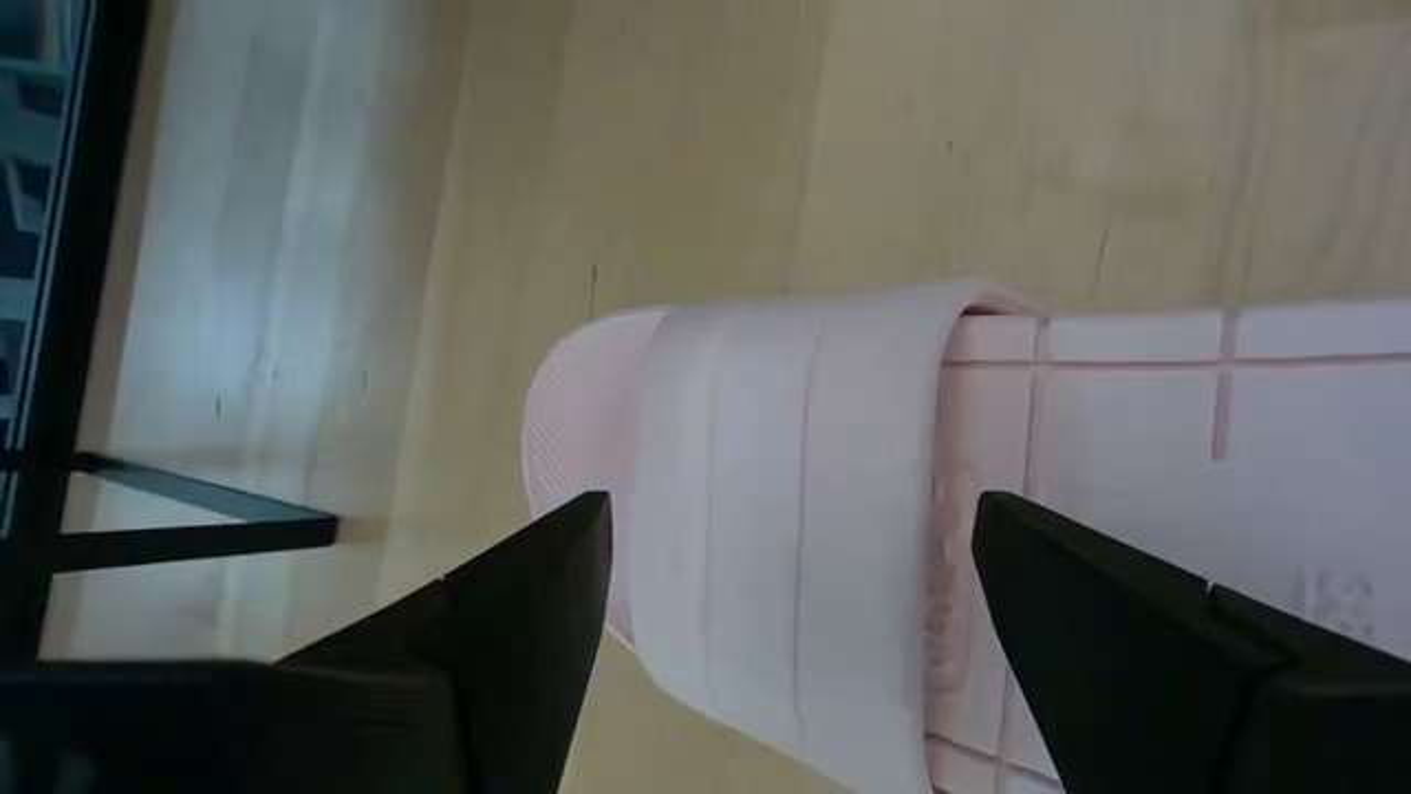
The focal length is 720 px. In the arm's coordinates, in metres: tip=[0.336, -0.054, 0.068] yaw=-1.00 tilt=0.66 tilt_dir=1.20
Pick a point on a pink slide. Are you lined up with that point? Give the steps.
Pink slide: at (796, 428)
Where the gripper would land, going straight down: (809, 529)
Gap right in the picture ≈ -0.003 m
Gap up in the picture ≈ 0.018 m
Picture right, in the arm's axes = (cos(yaw), sin(yaw)) = (cos(-1.00), sin(-1.00)) = (0.540, -0.841)
Picture up, in the arm's axes = (-sin(yaw), cos(yaw)) = (0.841, 0.540)
Move = gap right × picture right + gap up × picture up = -0.003 × (0.540, -0.841) + 0.018 × (0.841, 0.540) = (0.014, 0.012) m
Target = tip + move = (0.336, -0.054) + (0.014, 0.012) = (0.350, -0.042) m
Length of the move = √(0.014² + 0.012²) = 0.018 m
Lined up (within 0.02 m)? 0.018 < 0.02, so yes
